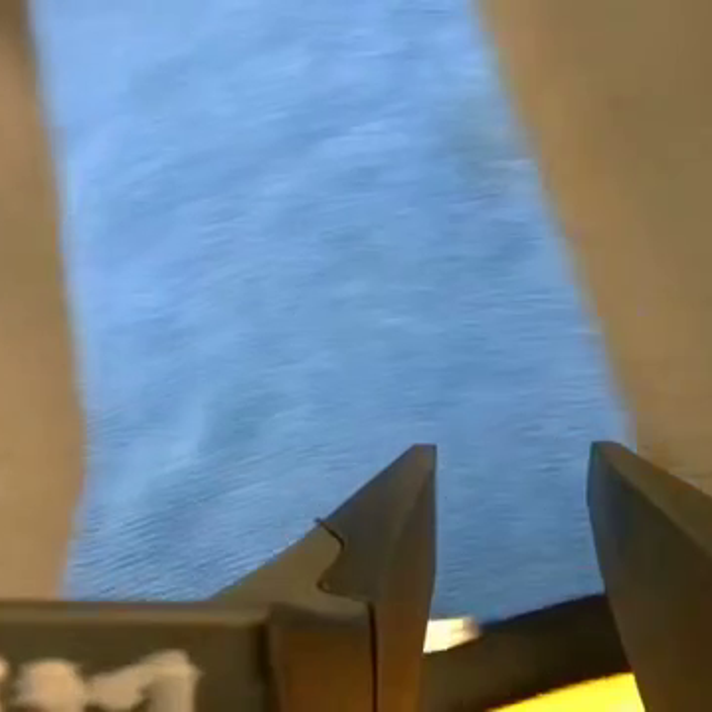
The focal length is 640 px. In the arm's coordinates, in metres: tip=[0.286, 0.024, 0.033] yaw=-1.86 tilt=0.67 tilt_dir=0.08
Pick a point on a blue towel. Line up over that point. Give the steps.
Blue towel: at (331, 317)
Where the gripper would land: (543, 483)
Offset right in the picture ~ -0.055 m
Offset up in the picture ~ 0.044 m
Picture right, in the arm's axes = (cos(yaw), sin(yaw)) = (cos(-1.86), sin(-1.86)) = (-0.285, -0.958)
Picture up, in the arm's axes = (-sin(yaw), cos(yaw)) = (0.958, -0.285)
Move = offset right * picture right + offset up * picture up = -0.055 * (-0.285, -0.958) + 0.044 * (0.958, -0.285) = (0.058, 0.040) m
Target = tip + move = (0.286, 0.024) + (0.058, 0.040) = (0.344, 0.064) m
Distance to move = sqrt(0.058**2 + 0.040**2) = 0.070 m
Lined up already (within 0.02 m)? 0.070 >= 0.02, so no
